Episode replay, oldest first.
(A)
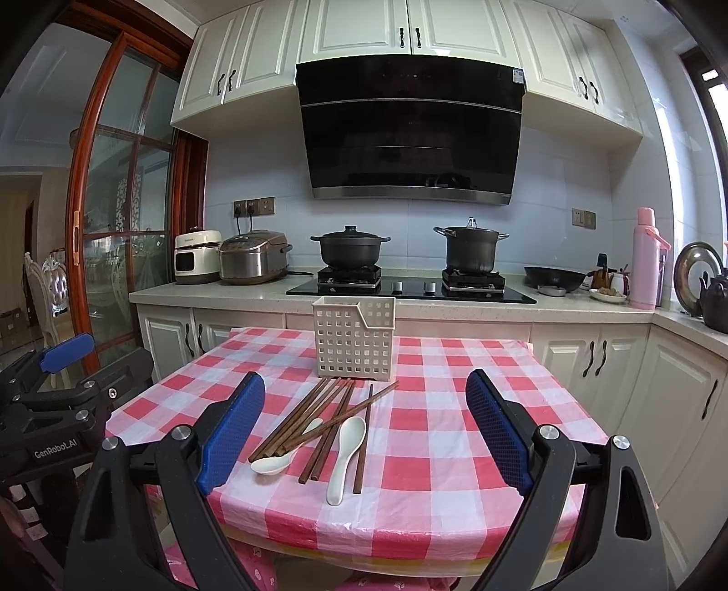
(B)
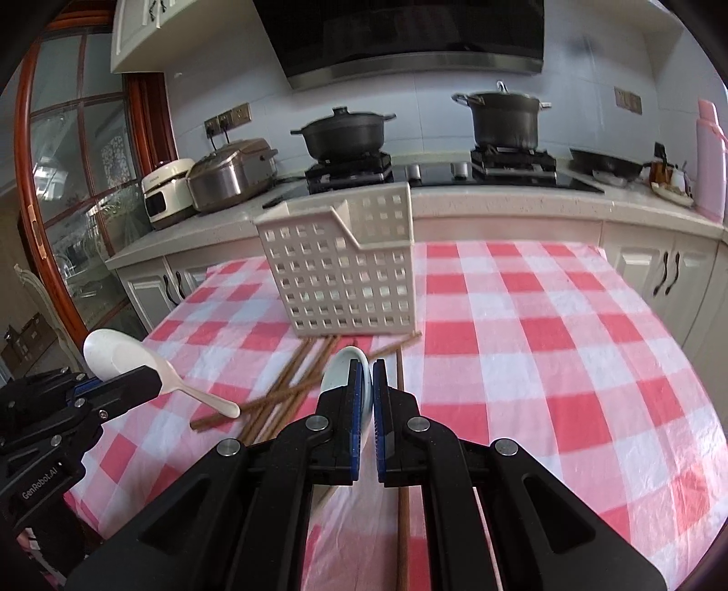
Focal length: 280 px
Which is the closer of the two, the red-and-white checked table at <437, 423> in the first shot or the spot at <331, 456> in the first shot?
the spot at <331, 456> in the first shot

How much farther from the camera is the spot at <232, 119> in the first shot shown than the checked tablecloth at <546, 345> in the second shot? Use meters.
0.845 metres

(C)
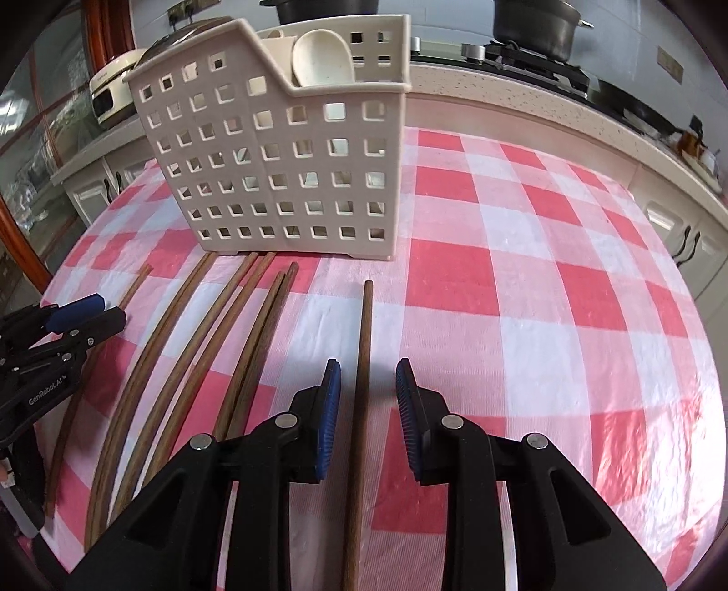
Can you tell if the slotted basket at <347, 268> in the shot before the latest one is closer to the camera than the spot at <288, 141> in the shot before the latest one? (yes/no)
yes

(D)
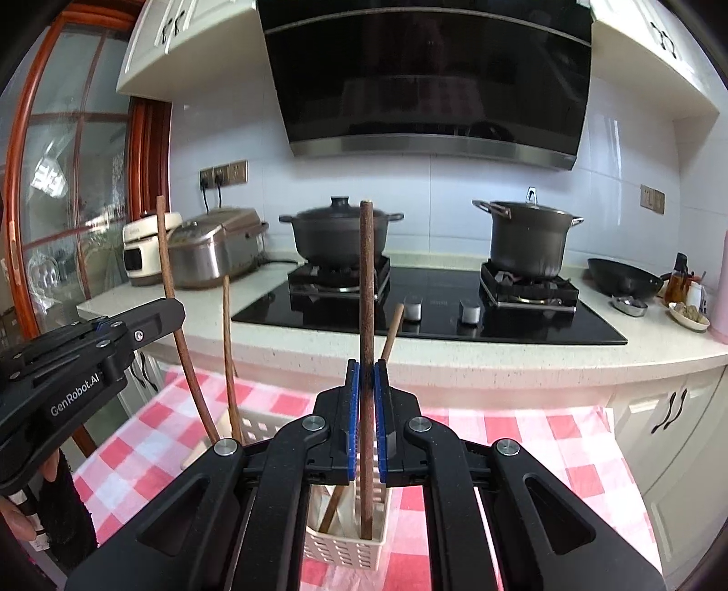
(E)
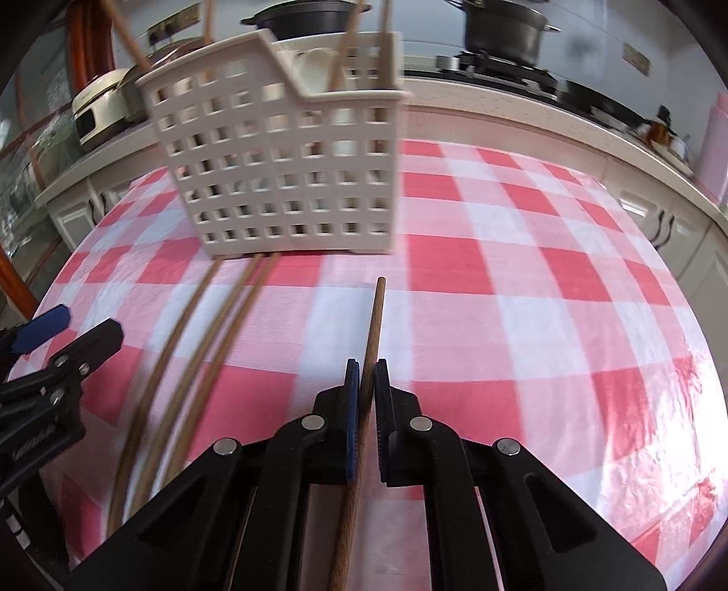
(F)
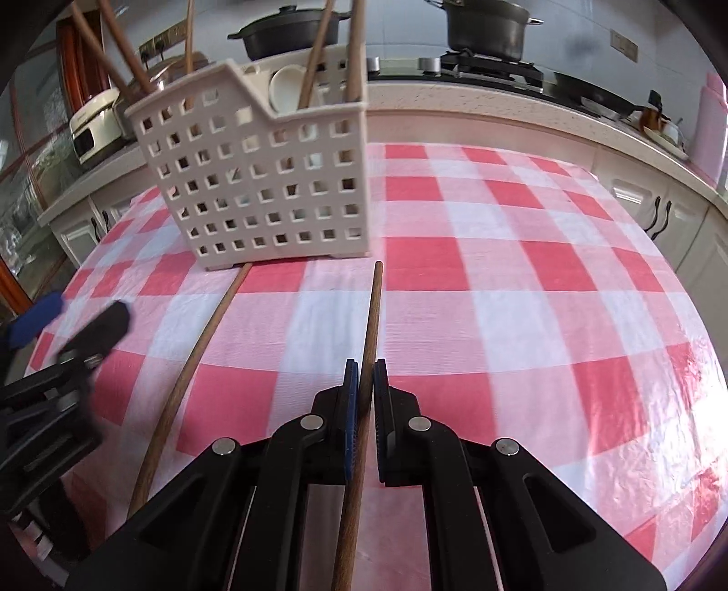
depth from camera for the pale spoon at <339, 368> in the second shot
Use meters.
approx. 0.136 metres

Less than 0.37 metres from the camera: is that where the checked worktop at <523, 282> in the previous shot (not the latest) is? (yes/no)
yes

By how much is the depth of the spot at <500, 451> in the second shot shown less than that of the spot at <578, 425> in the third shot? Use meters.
0.041 metres

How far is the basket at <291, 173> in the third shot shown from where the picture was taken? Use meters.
approx. 0.129 metres

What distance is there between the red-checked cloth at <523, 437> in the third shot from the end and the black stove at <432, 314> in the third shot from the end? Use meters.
approx. 0.284 metres

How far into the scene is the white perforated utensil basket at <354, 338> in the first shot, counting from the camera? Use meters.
approx. 0.506 metres

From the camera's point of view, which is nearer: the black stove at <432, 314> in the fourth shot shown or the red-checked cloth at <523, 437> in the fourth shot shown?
the red-checked cloth

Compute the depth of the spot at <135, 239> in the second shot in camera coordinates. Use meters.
approx. 1.110 metres

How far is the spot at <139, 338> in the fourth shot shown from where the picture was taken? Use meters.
approx. 0.106 metres

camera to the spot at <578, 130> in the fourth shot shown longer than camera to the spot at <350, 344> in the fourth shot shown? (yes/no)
yes

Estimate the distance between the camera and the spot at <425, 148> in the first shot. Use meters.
approx. 1.021 metres

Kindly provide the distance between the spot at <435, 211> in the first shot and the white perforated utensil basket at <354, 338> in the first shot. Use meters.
approx. 0.966 metres

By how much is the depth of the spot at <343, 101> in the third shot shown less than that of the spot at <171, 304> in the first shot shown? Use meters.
0.778 metres

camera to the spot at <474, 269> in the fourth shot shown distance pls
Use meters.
approx. 0.846 metres

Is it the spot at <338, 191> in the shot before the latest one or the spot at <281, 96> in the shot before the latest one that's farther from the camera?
the spot at <338, 191> in the shot before the latest one

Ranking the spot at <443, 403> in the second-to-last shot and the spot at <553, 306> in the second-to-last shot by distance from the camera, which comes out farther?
the spot at <553, 306> in the second-to-last shot

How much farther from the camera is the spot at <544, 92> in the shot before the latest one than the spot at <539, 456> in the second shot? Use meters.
0.241 metres

